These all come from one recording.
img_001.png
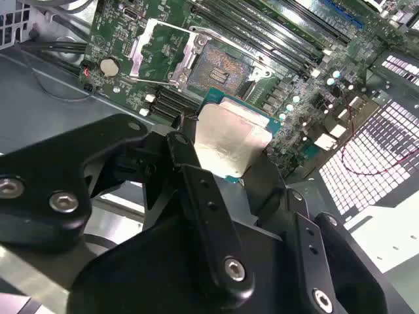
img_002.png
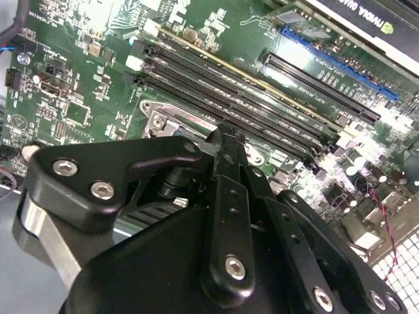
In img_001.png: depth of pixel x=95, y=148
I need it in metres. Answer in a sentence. In camera coordinates, pixel x=95, y=148 has a depth of 0.081 meters.
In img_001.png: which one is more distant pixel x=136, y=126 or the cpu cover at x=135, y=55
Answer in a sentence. Measured from the camera, the farther of pixel x=136, y=126 and the cpu cover at x=135, y=55 is the cpu cover at x=135, y=55.
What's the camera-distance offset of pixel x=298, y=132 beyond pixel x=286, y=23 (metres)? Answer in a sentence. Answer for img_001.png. The additional distance from the camera to pixel x=298, y=132, beyond pixel x=286, y=23, is 0.076 meters.
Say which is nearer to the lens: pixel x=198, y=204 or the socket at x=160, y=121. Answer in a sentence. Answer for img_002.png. Between pixel x=198, y=204 and the socket at x=160, y=121, the lens is nearest to pixel x=198, y=204.
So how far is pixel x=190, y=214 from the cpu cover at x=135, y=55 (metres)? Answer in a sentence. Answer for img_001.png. A string stretched from pixel x=190, y=214 to the cpu cover at x=135, y=55 would measure 0.207 meters.
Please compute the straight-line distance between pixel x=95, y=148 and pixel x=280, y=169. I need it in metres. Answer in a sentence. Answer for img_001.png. Between pixel x=95, y=148 and pixel x=280, y=169, the distance is 0.325 meters.
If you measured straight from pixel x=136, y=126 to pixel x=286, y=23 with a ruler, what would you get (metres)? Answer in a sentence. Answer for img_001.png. In the real scene, pixel x=136, y=126 and pixel x=286, y=23 are separated by 0.228 meters, point to point.
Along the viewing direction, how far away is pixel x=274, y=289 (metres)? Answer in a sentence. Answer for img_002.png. The range from the camera to pixel x=274, y=289 is 0.070 meters.
